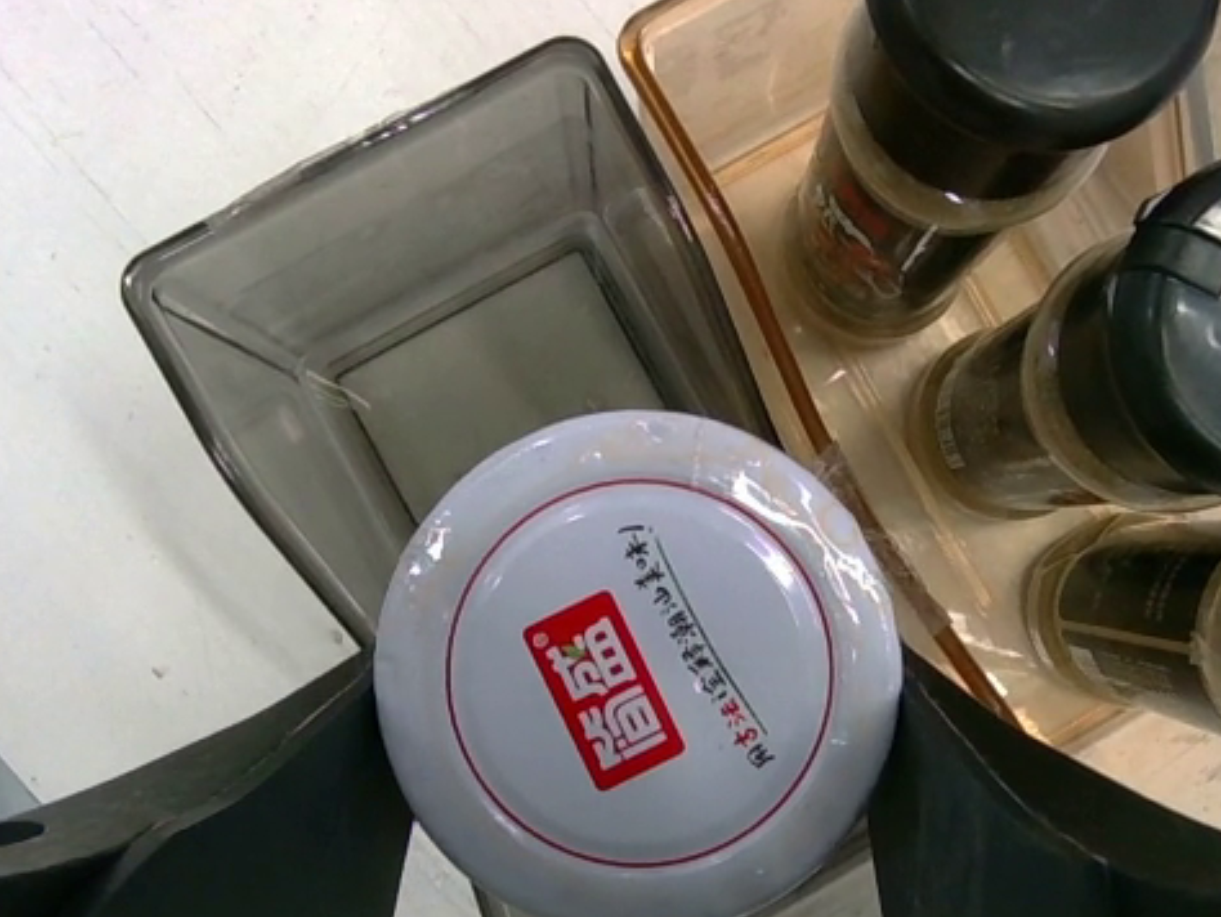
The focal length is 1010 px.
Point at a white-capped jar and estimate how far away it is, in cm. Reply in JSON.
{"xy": [640, 676], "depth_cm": 11.6}
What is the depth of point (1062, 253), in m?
0.211
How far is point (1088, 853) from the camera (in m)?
0.072
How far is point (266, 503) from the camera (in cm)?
15.3
